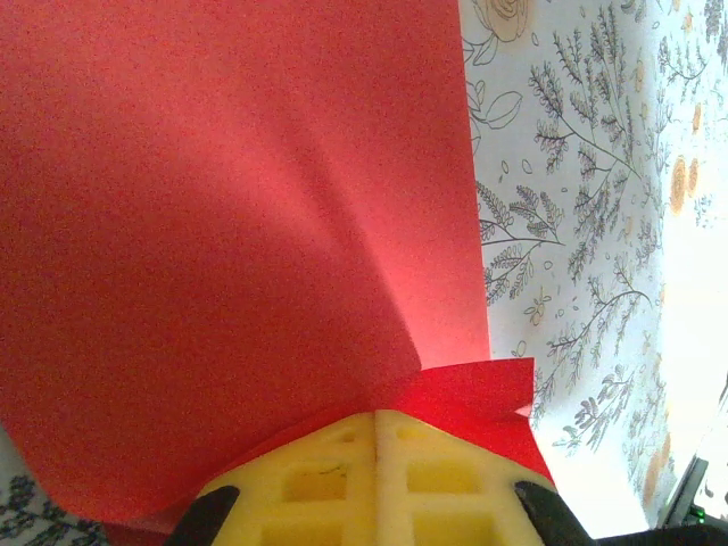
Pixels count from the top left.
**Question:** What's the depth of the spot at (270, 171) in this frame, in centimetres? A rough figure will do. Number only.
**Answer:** 7

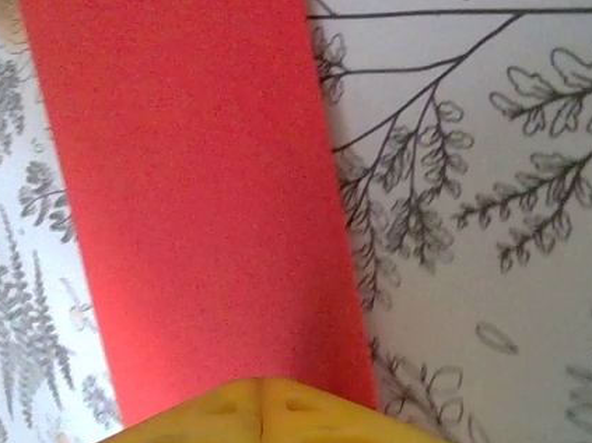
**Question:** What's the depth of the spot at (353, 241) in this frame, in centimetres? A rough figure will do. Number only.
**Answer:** 9

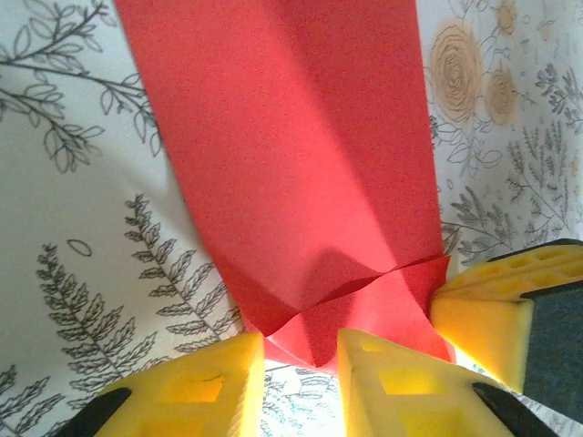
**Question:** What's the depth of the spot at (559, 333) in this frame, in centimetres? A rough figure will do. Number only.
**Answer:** 12

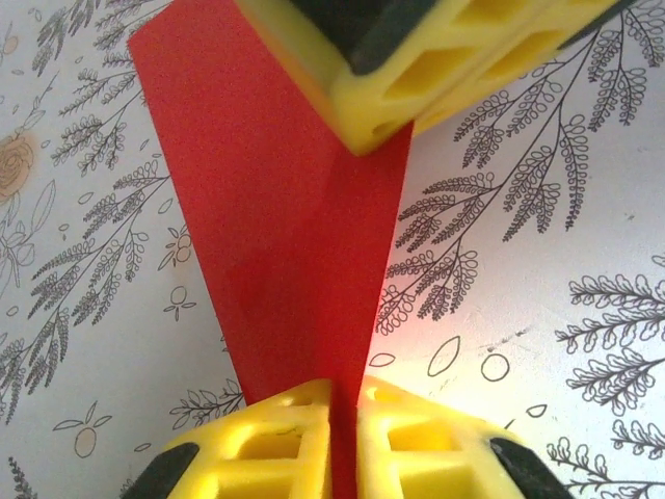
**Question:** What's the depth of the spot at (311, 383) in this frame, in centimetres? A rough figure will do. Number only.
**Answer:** 9

